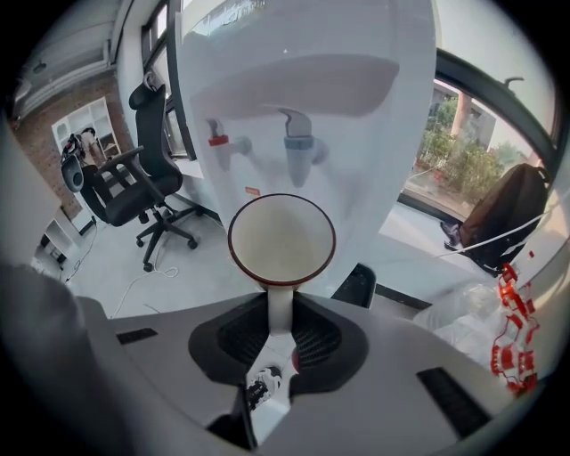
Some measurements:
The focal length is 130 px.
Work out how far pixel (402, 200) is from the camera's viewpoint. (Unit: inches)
~20.9 inches
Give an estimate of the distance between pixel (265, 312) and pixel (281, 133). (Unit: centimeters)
~17.9 centimeters
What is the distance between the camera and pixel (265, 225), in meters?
~0.112 meters
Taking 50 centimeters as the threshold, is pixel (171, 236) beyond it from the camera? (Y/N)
Y
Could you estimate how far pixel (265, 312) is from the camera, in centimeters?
~9.1 centimeters
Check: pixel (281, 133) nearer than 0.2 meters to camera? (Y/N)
Y
